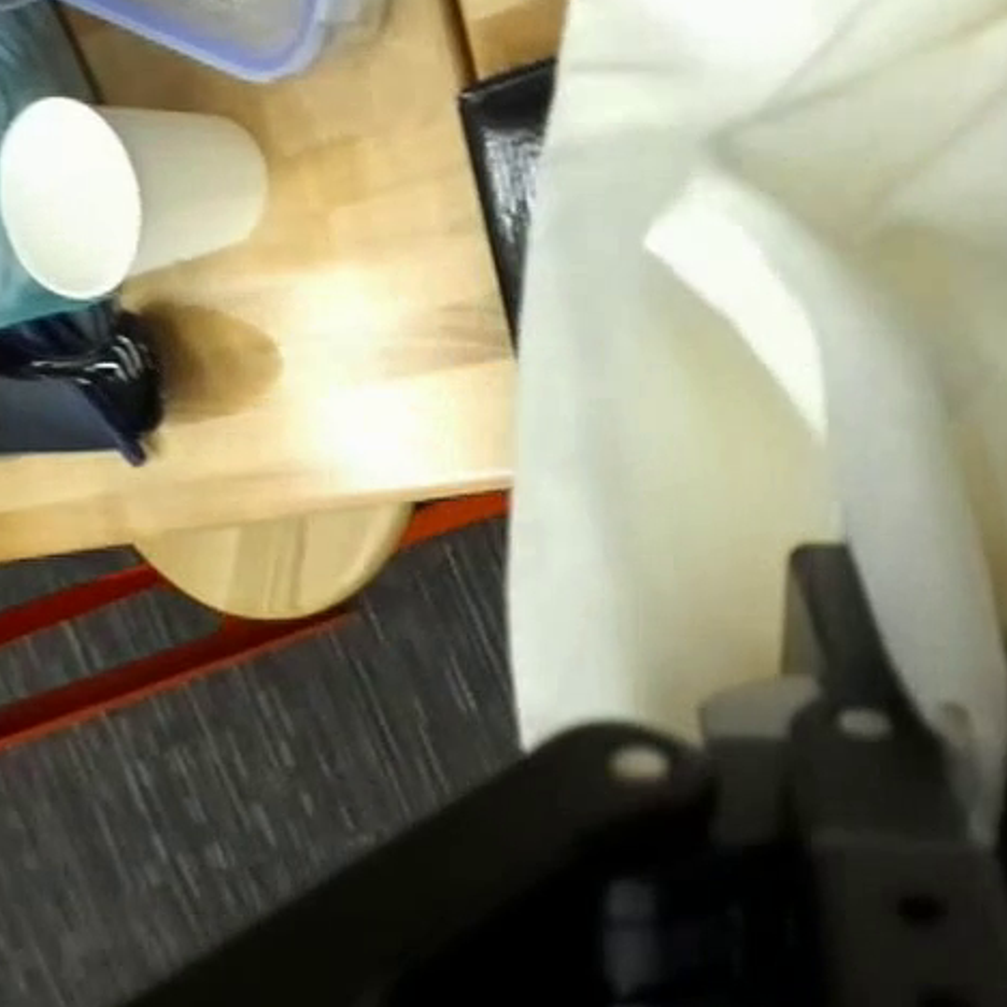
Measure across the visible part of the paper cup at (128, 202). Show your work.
Actual span ≈ 7.4 cm
Edge pixels: (118, 287), (140, 110)
Span in pixels = √((140 − 118)² + (287 − 110)²) = 178 px
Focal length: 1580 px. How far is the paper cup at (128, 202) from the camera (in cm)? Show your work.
Distance from the camera = focal length × actual span ÷ span in pixels = 1580 × 7.4 ÷ 178 = 65.7 cm
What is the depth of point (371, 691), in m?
2.357
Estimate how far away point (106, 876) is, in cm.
280.8
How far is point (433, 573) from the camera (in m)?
2.245
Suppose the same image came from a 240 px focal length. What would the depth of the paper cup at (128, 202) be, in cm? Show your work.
Distance from the camera = focal length × actual span ÷ span in pixels = 240 × 7.4 ÷ 178 = 10.0 cm
